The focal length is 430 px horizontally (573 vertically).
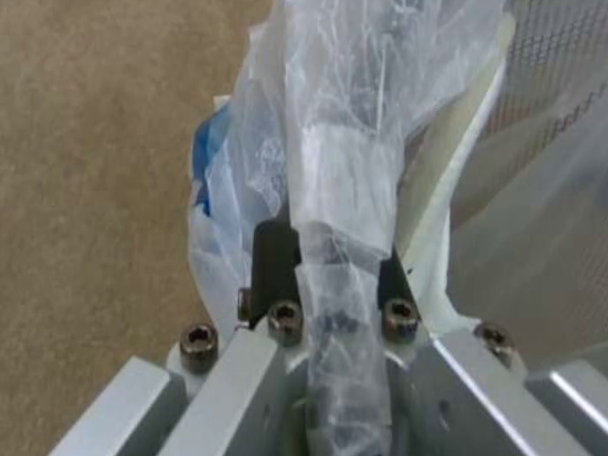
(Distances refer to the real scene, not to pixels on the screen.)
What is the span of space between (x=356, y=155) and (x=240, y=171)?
0.211ft

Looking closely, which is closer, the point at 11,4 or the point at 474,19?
the point at 474,19

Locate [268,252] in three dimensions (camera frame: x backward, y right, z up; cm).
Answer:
(-11.7, -1.0, -0.5)

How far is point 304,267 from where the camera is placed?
0.354ft

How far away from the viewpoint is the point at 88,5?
0.434 metres

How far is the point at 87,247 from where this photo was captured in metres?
0.372

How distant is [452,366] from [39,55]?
0.457 metres

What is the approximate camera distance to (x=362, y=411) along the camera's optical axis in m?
0.095

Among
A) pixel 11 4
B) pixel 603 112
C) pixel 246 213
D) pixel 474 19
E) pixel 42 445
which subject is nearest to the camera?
pixel 474 19

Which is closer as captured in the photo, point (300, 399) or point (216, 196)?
point (300, 399)

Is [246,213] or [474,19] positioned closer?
[474,19]

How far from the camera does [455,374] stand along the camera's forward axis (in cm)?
8.1

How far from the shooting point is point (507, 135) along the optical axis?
0.721 feet

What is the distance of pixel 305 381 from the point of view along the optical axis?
97mm

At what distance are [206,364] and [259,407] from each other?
2.0 cm

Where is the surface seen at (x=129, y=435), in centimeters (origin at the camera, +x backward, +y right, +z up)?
(-6.9, -2.9, -2.5)

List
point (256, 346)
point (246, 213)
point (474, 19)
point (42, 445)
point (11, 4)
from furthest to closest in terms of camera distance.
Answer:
point (11, 4) > point (42, 445) > point (246, 213) > point (474, 19) > point (256, 346)

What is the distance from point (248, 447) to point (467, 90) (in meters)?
0.102

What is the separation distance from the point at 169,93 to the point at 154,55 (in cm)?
3.8

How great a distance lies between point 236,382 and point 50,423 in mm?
328

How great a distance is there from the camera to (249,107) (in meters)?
0.157

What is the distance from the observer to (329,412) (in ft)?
0.315

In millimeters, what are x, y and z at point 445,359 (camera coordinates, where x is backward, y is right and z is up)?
(-85, 27, -19)
